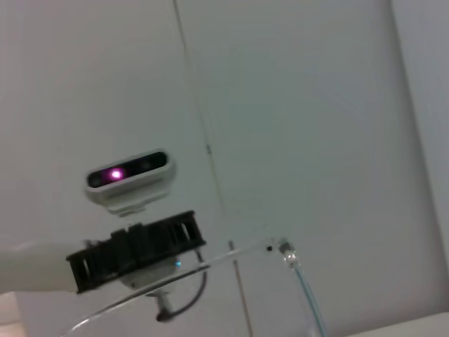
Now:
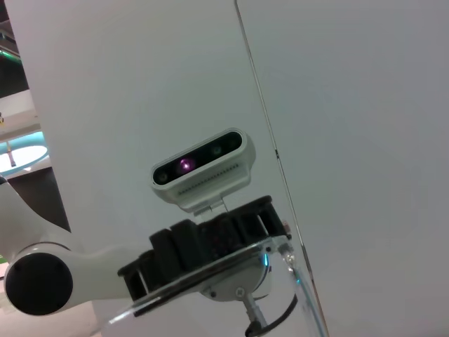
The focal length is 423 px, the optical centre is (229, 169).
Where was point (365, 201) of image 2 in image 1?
[285, 201]
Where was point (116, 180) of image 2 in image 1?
[40, 169]
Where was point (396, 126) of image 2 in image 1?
[316, 135]
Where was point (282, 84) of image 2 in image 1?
[216, 87]
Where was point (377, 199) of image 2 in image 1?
[296, 200]
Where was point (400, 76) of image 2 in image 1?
[322, 90]
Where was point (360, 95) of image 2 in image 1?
[287, 103]
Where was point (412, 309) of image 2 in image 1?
[320, 301]
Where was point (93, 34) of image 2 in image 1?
[25, 18]
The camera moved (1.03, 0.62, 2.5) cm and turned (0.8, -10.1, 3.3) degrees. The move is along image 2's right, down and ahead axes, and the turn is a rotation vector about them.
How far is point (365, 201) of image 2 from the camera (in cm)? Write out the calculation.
In image 1: (285, 201)
Lens distortion: small
Corrected for the turn = (285, 201) rotated by (-0.8, 10.1, -3.3) degrees = (366, 203)
Disparity in y = 203 - 201 = 2 px, too small to triangulate
Depth ≈ 67.8 cm
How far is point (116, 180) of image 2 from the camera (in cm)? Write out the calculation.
In image 1: (40, 169)
Lens distortion: small
Corrected for the turn = (40, 169) rotated by (-0.8, 10.1, -3.3) degrees = (124, 183)
Disparity in x = 124 - 116 = 8 px, too small to triangulate
Depth ≈ 70.3 cm
